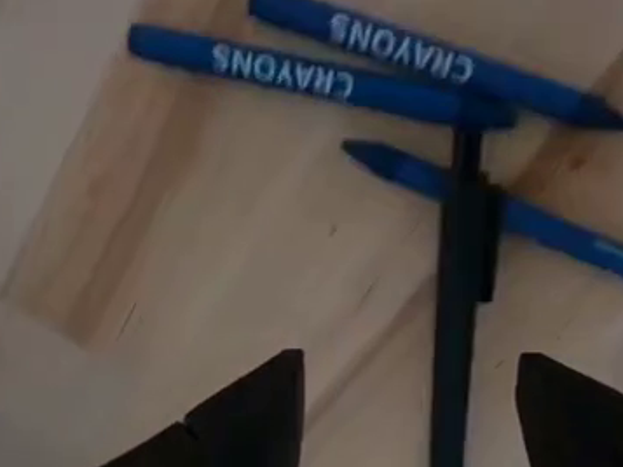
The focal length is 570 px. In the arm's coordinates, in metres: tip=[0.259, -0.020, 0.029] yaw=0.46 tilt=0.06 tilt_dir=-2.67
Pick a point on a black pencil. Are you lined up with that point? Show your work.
Black pencil: pixel (456, 335)
Where the gripper would land: (416, 297)
Gap right in the picture ≈ 0.010 m
Gap up in the picture ≈ -0.008 m
Picture right, in the arm's axes = (cos(yaw), sin(yaw)) = (cos(0.46), sin(0.46)) = (0.896, 0.444)
Picture up, in the arm's axes = (-sin(yaw), cos(yaw)) = (-0.444, 0.896)
Move = gap right × picture right + gap up × picture up = 0.010 × (0.896, 0.444) + (-0.008) × (-0.444, 0.896) = (0.013, -0.003) m
Goal = tip + move = (0.259, -0.020) + (0.013, -0.003) = (0.272, -0.023) m
Length of the move = √(0.013² + (-0.003)²) = 0.013 m
Lined up (within 0.02 m)? 0.013 < 0.02, so yes
